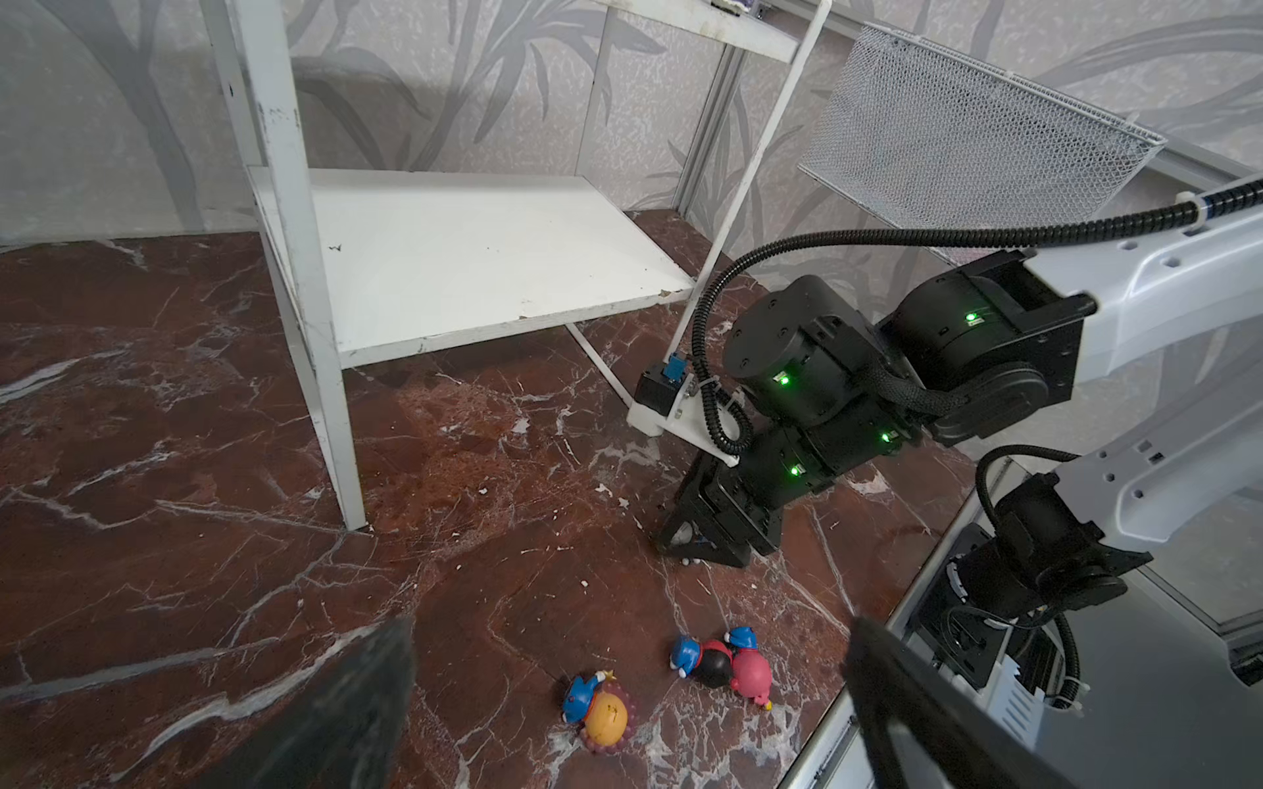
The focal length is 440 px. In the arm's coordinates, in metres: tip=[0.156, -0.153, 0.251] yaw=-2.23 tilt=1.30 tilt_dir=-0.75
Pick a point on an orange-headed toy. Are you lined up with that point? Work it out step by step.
Orange-headed toy: at (606, 714)
Going straight down, the gripper lands: below the image
Error right in the image ≈ 0.056 m
Error up in the image ≈ 0.041 m
Image right, in the arm's axes = (cos(yaw), sin(yaw)) = (cos(-2.23), sin(-2.23)) = (-0.612, -0.790)
Image up, in the arm's axes = (-sin(yaw), cos(yaw)) = (0.790, -0.612)
Move = error right × image right + error up × image up = 0.056 × (-0.612, -0.790) + 0.041 × (0.790, -0.612) = (-0.002, -0.069) m
New position = tip + move = (0.156, -0.153) + (-0.002, -0.069) = (0.154, -0.222) m
Distance to move = √((-0.002)² + (-0.069)²) = 0.069 m
Lined up (within 0.02 m)? 0.069 ≥ 0.02, so no
